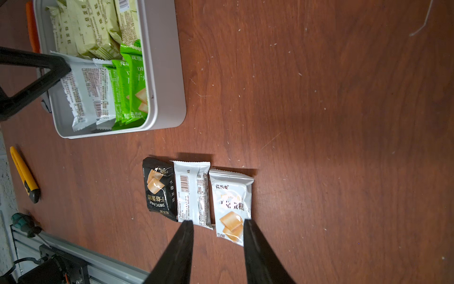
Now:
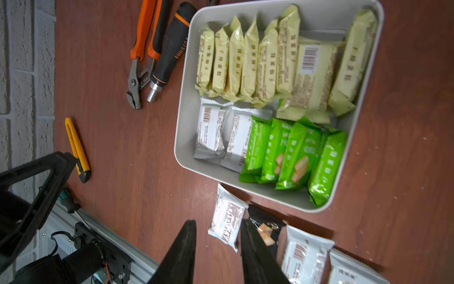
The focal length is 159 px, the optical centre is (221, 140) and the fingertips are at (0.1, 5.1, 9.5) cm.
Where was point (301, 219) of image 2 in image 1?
[185, 153]
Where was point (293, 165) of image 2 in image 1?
[133, 95]
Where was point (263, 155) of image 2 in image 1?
[123, 99]
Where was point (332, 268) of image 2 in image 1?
[211, 187]
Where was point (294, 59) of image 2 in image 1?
[109, 0]
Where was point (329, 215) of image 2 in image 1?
[202, 138]
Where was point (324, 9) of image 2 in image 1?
out of view
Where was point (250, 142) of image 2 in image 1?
[112, 91]
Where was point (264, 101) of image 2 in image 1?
[104, 49]
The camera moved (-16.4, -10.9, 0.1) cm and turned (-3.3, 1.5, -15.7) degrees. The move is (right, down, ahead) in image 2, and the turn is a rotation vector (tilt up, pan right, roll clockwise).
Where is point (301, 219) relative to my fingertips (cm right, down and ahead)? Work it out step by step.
In image 1: (185, 153)
Lens distortion: small
Without the rotation = (185, 153) rotated by (3.3, -1.5, 15.7) degrees = (180, 133)
Disparity in x = 180 - 301 = -121 px
Pixels from centre = 180 - 221 = -41 px
Depth = (focal length * move right - pixels from centre * move ahead) / disparity = (159 * (-16.4) - (-41) * 0.1) / (-121) = (-2607.6 - (-4.1)) / (-121) = -2603.5 / (-121) = 21.5 cm
Right of the camera: about 10.8 cm
Down from the camera: about 9.9 cm
From the fingertips = (right, down, depth) - fingertips = (10.8, 9.9, 21.5) - (0.1, 5.1, 9.5) = (10.7, 4.8, 12.0) cm
Between the fingers? no
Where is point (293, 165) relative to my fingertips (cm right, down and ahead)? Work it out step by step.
In image 1: (133, 95)
Lens distortion: small
Without the rotation = (133, 95) rotated by (3.3, -1.5, 15.7) degrees = (143, 61)
Disparity in x = 143 - 293 = -150 px
Pixels from centre = 143 - 221 = -78 px
Depth = (focal length * move right - pixels from centre * move ahead) / disparity = (159 * (-16.4) - (-78) * 0.1) / (-150) = (-2607.6 - (-7.8)) / (-150) = -2599.8 / (-150) = 17.3 cm
Right of the camera: about 7.8 cm
Down from the camera: about 2.5 cm
From the fingertips = (right, down, depth) - fingertips = (7.8, 2.5, 17.3) - (0.1, 5.1, 9.5) = (7.7, -2.6, 7.8) cm
Between the fingers? no
